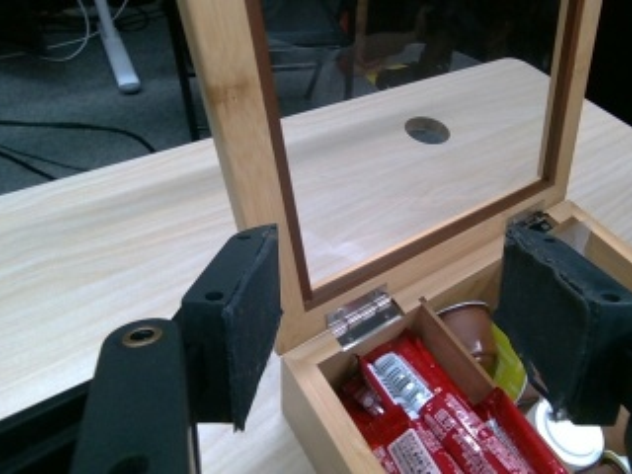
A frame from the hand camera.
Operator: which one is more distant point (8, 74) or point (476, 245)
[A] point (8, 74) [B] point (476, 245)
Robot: A
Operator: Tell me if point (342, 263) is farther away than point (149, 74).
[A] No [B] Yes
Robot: A
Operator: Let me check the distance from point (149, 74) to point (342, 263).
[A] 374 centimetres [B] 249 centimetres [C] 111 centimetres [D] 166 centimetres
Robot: D
